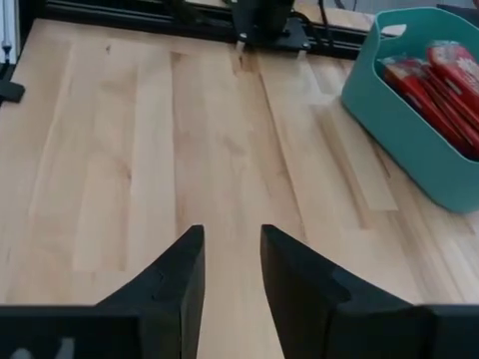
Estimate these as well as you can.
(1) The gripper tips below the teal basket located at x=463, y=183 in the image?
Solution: Yes.
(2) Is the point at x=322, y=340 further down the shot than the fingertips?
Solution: Yes.
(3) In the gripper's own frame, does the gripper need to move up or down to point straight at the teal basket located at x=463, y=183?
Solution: Move the gripper down.
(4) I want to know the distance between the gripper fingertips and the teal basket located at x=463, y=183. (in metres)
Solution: About 0.381 metres straight-line.
